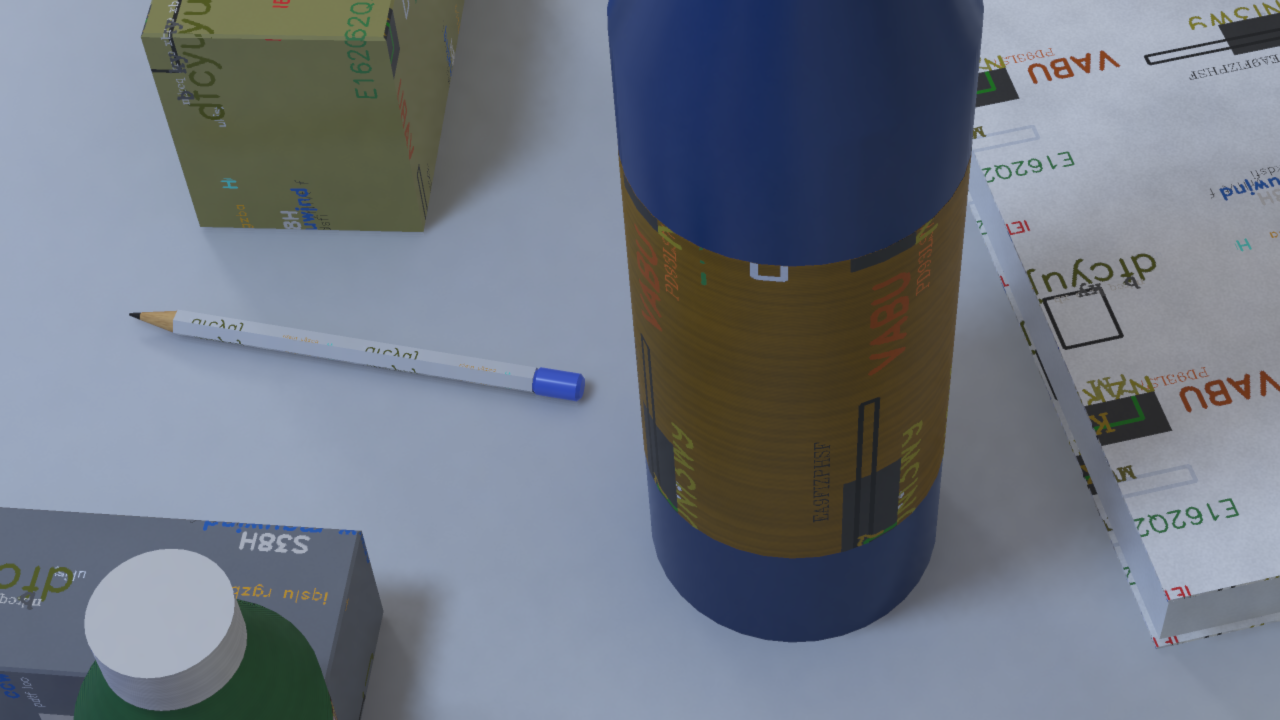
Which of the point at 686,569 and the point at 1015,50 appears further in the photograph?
the point at 1015,50

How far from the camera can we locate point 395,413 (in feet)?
2.077

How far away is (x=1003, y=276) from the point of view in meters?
0.650

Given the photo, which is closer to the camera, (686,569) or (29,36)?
(686,569)

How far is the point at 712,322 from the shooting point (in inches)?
19.11

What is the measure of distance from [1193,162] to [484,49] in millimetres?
224

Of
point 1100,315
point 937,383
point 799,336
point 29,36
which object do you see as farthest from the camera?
point 29,36

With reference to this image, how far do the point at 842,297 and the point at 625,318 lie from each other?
0.601ft

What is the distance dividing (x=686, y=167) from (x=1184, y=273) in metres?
0.219

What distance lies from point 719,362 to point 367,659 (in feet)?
0.463

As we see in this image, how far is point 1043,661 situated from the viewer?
574mm

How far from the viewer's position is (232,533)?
563 millimetres

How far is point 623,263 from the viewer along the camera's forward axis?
0.662 metres

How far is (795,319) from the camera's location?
477 millimetres

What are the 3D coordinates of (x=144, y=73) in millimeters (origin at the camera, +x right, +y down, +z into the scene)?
(-158, -91, 721)

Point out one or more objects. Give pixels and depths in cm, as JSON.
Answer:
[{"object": "pencil", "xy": [370, 353], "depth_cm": 63.8}]

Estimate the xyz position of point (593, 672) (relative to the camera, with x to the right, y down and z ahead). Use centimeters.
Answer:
(-1.2, 8.0, 57.9)

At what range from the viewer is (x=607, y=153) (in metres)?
0.689
